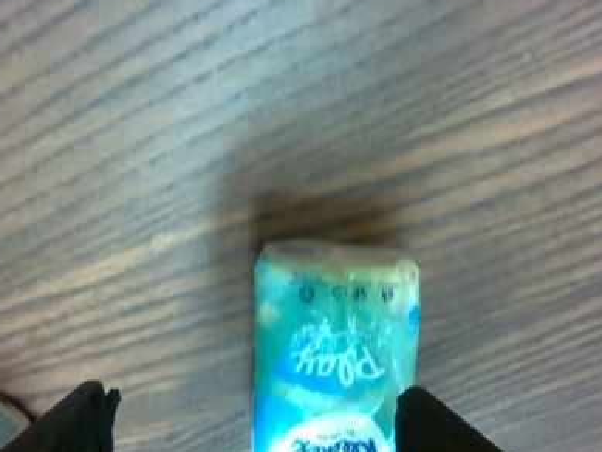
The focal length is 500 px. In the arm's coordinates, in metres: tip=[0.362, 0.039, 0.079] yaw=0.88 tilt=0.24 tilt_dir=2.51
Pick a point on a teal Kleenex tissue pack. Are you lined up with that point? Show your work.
Teal Kleenex tissue pack: pixel (336, 362)
Spot straight below the gripper: (271, 312)
Gap right in the picture: about 0.019 m
Gap up in the picture: about -0.014 m
Picture right, in the arm's axes = (cos(yaw), sin(yaw)) = (cos(0.88), sin(0.88)) = (0.637, 0.771)
Picture up, in the arm's axes = (-sin(yaw), cos(yaw)) = (-0.771, 0.637)
Move = gap right * picture right + gap up * picture up = 0.019 * (0.637, 0.771) + (-0.014) * (-0.771, 0.637) = (0.023, 0.006) m
Target = tip + move = (0.362, 0.039) + (0.023, 0.006) = (0.385, 0.045) m
Length of the move = sqrt(0.023^2 + 0.006^2) = 0.024 m
Lined up (within 0.02 m)? 0.024 >= 0.02, so no
